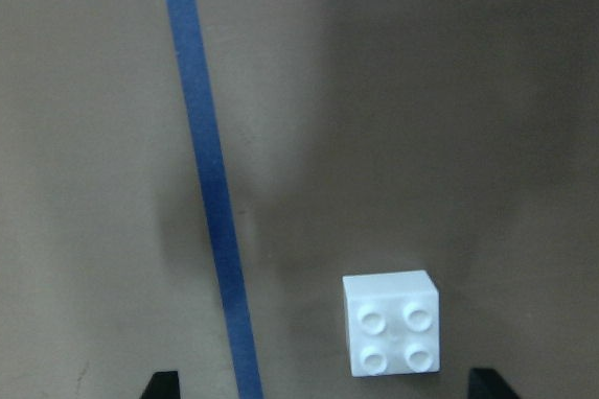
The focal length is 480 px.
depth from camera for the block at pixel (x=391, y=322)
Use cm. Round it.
About 17 cm.
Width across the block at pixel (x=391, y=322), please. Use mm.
About 32 mm.
